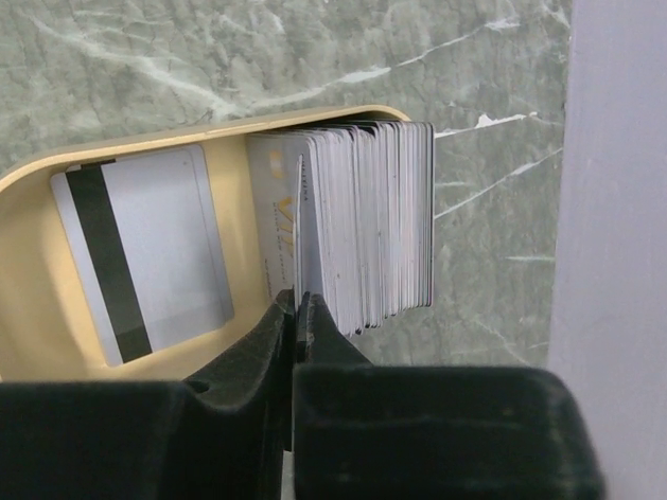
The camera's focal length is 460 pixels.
Input: how far in front of the tool tip is the tan oval tray at (x=19, y=293), along the approach
(in inches)
Output: 0.6 in.
Input: The tan oval tray at (x=19, y=293) left of the gripper?
A. Yes
B. No
Output: A
